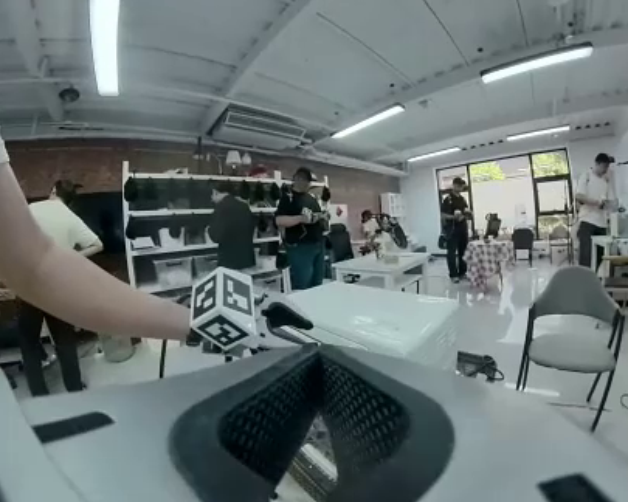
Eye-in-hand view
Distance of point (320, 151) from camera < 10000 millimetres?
Yes.
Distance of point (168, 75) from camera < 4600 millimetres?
Yes.
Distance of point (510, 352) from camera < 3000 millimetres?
Yes.
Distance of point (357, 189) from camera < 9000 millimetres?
Yes.
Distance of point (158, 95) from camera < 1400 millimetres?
No.
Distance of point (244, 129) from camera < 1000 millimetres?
No.
